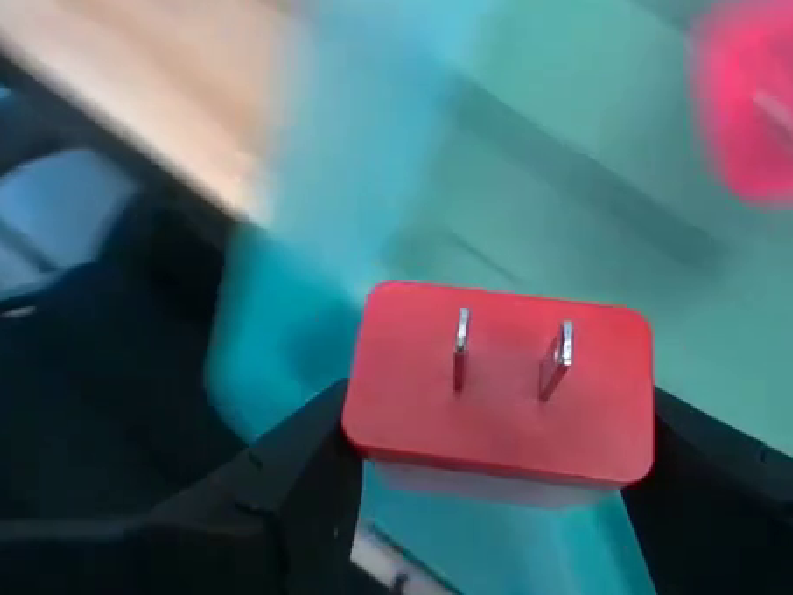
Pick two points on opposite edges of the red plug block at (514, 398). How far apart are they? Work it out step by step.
Actual span: about 4.6 cm
Endpoints: (351, 379), (651, 415)
Span in the image = sqrt((651 - 351)^2 + (415 - 379)^2) = 302 px
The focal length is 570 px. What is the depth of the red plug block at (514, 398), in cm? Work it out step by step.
Depth = focal length * actual span / span in the image = 570 * 4.6 / 302 = 8.7 cm
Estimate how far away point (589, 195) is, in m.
0.159
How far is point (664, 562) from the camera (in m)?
0.084
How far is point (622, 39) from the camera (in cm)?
13.7
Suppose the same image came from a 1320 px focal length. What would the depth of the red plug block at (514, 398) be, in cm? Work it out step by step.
Depth = focal length * actual span / span in the image = 1320 * 4.6 / 302 = 20.1 cm
